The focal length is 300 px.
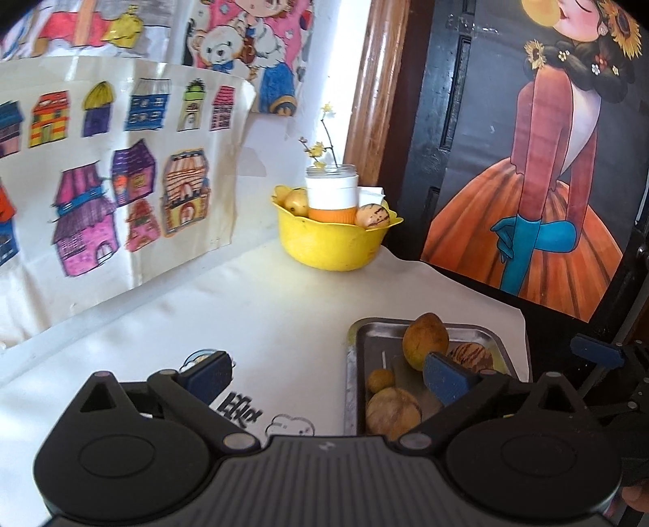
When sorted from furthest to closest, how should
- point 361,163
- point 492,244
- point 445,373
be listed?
1. point 492,244
2. point 361,163
3. point 445,373

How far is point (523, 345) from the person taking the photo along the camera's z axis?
385 mm

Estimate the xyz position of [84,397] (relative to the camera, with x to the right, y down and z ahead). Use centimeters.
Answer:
(-7.4, 3.6, 6.4)

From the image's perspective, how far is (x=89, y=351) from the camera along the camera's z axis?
0.793 feet

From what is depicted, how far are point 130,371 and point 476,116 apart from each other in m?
0.807

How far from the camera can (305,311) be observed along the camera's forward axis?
384 millimetres

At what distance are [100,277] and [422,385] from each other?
0.366 m

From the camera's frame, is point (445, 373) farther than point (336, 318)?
No

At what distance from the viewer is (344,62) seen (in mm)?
459

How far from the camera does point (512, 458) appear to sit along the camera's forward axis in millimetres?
46

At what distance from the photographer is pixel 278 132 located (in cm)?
45.0

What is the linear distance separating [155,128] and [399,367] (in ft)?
1.238

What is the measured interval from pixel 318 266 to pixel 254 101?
0.882 ft

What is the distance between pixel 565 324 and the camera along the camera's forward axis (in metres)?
0.685

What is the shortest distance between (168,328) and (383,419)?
24.9 cm

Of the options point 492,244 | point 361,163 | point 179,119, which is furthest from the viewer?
point 492,244

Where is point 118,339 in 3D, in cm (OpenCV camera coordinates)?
(-23.1, 6.5, 27.0)

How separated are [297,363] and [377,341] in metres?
0.103

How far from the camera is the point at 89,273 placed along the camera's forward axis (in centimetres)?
24.3

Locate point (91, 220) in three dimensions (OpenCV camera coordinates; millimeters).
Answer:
(-237, -60, 228)

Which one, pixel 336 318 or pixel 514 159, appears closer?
pixel 336 318

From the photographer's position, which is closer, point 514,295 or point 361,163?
point 361,163

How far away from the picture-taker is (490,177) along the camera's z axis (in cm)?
62.8
